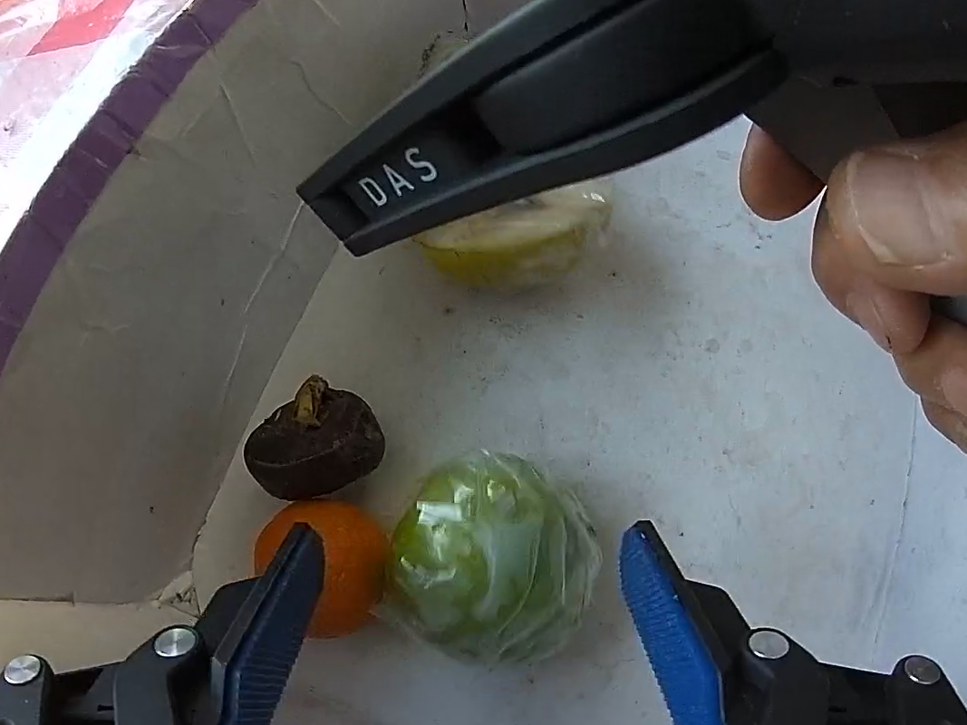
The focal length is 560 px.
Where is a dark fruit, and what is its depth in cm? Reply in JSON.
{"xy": [323, 440], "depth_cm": 15.9}
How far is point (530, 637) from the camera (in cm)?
13.2
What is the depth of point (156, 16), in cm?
10.7
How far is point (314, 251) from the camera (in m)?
0.194
